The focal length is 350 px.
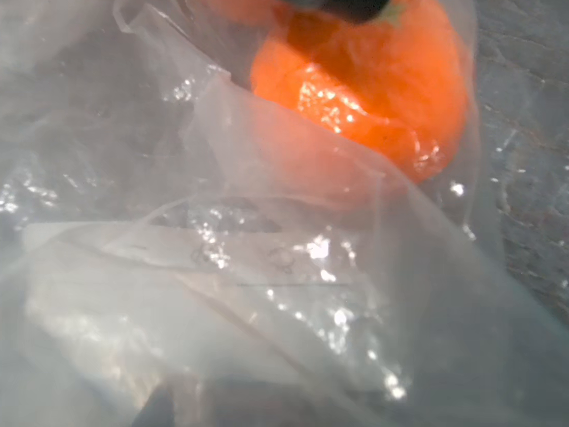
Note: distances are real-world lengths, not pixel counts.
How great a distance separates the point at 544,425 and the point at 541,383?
0.037 feet

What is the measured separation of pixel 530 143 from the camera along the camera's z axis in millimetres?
155

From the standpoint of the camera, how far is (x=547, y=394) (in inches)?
4.93

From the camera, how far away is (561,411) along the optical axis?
0.407 ft

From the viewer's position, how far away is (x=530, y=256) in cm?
14.0

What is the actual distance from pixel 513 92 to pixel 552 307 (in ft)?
0.271

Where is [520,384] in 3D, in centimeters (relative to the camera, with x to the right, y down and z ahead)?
(7.4, 5.1, 12.5)

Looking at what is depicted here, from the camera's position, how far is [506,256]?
13.9 cm

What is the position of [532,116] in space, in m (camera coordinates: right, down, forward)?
(0.100, -0.038, 0.159)

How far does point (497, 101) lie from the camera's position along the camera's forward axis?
0.160m

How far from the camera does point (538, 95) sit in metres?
0.163

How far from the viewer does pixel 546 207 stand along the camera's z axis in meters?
0.147

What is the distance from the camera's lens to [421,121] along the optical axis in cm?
10.2

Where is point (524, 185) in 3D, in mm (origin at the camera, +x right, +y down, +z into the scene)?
(91, -10, 149)
